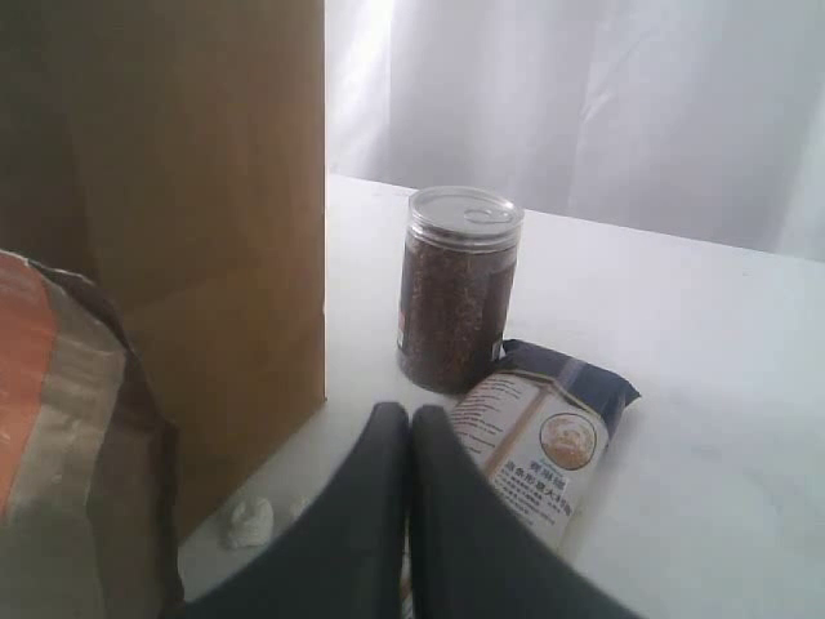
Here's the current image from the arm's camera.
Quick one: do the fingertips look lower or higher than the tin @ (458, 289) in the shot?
Lower.
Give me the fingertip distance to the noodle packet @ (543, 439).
249 millimetres.
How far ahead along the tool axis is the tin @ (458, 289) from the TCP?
266 millimetres.
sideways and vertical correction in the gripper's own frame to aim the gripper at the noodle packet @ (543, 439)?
Right by 76 millimetres; down by 133 millimetres.
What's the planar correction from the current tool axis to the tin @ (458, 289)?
Right by 33 millimetres; down by 70 millimetres.
